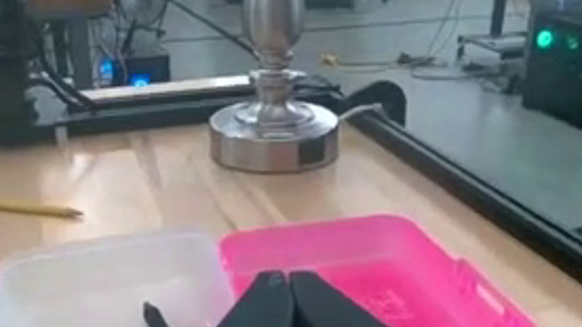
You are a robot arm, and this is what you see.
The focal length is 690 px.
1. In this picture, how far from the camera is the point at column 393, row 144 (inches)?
~27.1 in
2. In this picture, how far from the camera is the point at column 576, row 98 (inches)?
~131.5 in
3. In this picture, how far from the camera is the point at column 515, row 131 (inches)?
~129.3 in
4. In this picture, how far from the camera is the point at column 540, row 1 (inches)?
~139.2 in
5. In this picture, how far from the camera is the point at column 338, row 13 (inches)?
~205.3 in
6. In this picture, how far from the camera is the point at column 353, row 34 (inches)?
~189.3 in
